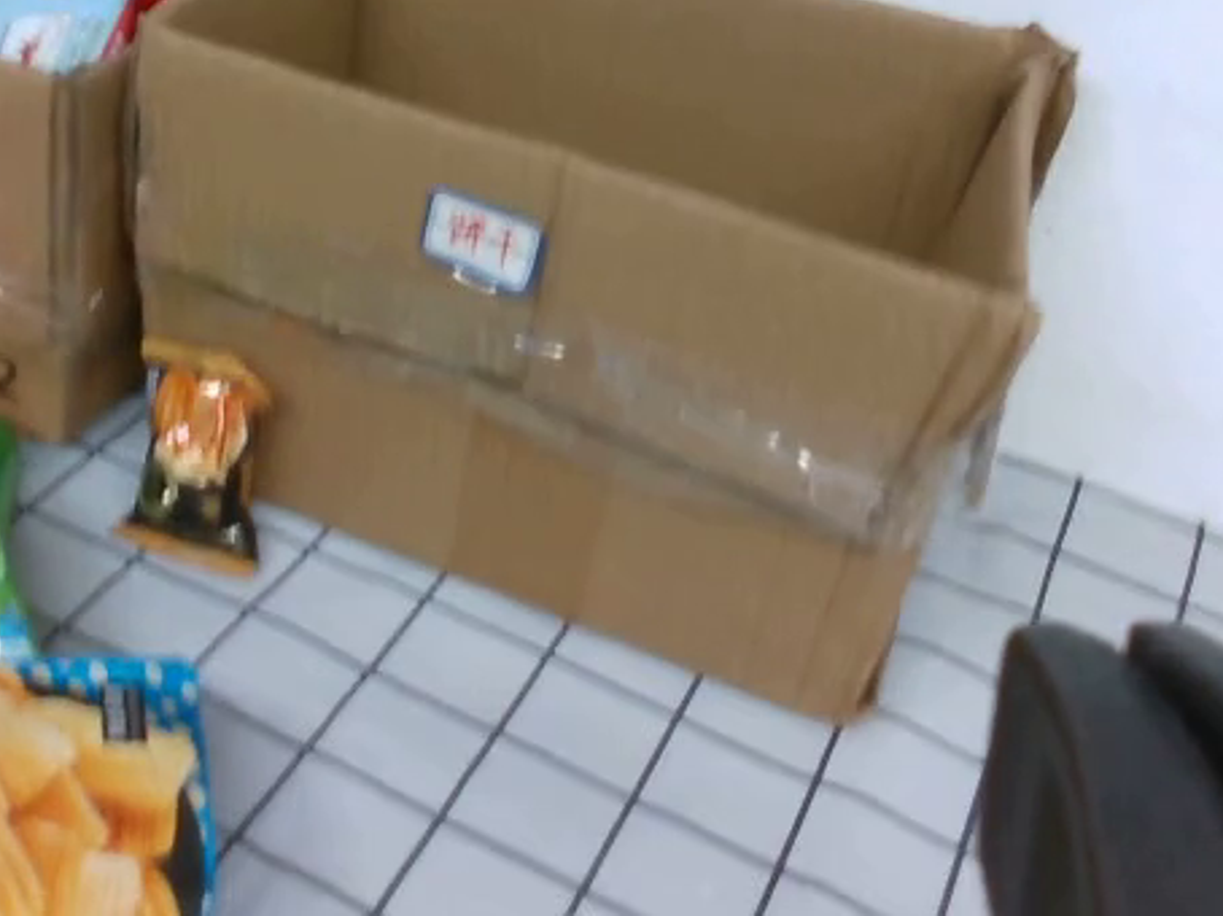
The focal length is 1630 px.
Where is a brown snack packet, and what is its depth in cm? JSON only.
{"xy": [189, 513], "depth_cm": 57.4}
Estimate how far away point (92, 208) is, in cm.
55.2
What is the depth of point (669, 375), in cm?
48.5
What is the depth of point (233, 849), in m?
0.482
